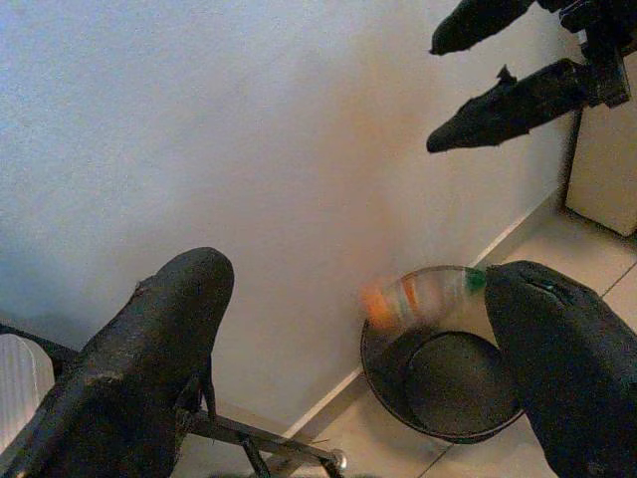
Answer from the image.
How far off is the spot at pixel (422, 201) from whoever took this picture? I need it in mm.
It's 591 mm away.
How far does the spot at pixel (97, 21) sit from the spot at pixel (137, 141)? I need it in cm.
Roughly 8.3 cm in a straight line.
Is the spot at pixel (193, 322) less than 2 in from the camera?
No
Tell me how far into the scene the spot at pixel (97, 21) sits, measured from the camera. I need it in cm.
Its depth is about 24.8 cm.
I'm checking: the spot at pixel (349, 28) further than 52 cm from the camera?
No
